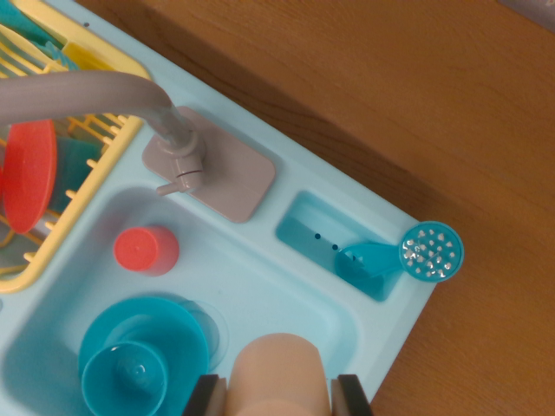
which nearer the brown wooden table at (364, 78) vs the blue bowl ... The blue bowl.
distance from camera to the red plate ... 0.382 meters.
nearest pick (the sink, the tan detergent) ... The tan detergent.
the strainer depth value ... 0.350 meters.
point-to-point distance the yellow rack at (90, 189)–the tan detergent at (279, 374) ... 0.262 meters.
